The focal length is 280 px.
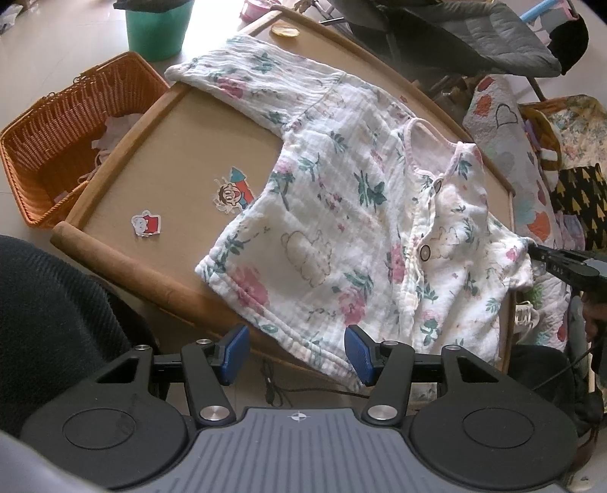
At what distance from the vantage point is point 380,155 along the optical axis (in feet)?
0.82

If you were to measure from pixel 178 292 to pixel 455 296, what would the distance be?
0.23 m

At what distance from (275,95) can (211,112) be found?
0.183 ft

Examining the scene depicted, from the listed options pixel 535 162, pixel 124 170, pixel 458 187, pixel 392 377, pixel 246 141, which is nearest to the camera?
pixel 392 377

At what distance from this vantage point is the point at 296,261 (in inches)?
7.26

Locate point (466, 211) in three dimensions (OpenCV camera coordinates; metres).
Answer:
(0.168, -0.051, 0.250)

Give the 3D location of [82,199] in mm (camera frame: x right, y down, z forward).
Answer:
(-143, -41, 144)

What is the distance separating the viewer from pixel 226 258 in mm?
161

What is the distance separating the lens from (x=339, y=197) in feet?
0.71

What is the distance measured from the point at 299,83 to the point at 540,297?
85.7 centimetres

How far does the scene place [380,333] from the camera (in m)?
0.21

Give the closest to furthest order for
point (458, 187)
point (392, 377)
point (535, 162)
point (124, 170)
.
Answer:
point (392, 377), point (124, 170), point (458, 187), point (535, 162)

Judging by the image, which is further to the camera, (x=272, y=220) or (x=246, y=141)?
(x=246, y=141)

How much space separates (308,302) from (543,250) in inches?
13.34

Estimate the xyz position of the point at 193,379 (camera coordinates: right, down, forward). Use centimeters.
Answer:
(-3.0, 3.3, 7.2)

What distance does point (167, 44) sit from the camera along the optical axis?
2.007 ft

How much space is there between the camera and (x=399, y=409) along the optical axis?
5.9 cm

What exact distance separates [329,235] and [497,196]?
0.33 meters

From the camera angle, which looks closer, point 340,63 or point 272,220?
point 272,220

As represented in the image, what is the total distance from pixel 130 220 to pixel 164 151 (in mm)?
56

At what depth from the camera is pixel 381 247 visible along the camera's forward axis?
227 millimetres

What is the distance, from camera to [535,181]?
0.67 meters

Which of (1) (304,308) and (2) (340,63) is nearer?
(1) (304,308)
